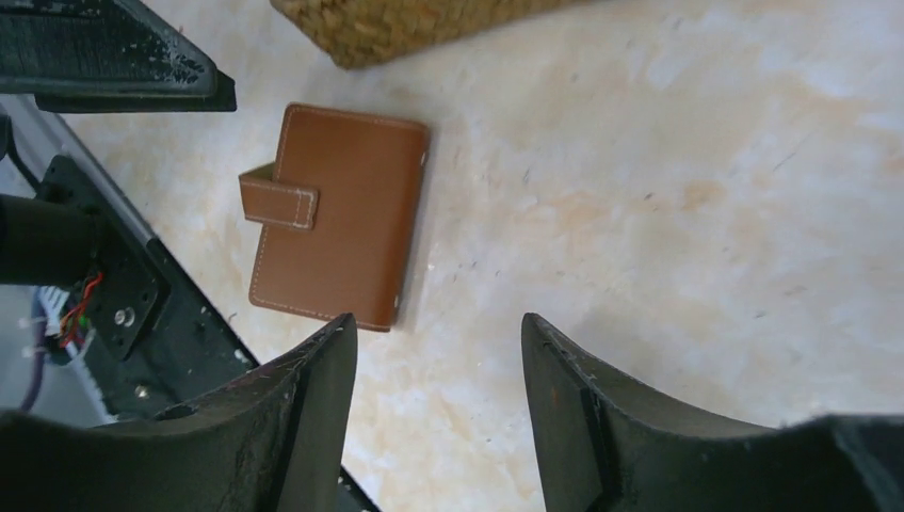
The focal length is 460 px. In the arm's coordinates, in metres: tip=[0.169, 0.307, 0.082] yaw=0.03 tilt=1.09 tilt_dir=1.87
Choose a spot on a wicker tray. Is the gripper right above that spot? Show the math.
Wicker tray: pixel (366, 31)
Where the gripper would land: (512, 325)
Gap right in the picture ≈ -0.055 m
Gap up in the picture ≈ 0.138 m
Picture right, in the arm's axes = (cos(yaw), sin(yaw)) = (cos(0.03), sin(0.03)) = (1.000, 0.030)
Picture up, in the arm's axes = (-sin(yaw), cos(yaw)) = (-0.030, 1.000)
Move = gap right × picture right + gap up × picture up = -0.055 × (1.000, 0.030) + 0.138 × (-0.030, 1.000) = (-0.059, 0.136) m
New position = tip + move = (0.169, 0.307) + (-0.059, 0.136) = (0.110, 0.443) m
Distance to move = √((-0.059)² + 0.136²) = 0.148 m
Lined up (within 0.02 m)? 0.148 ≥ 0.02, so no
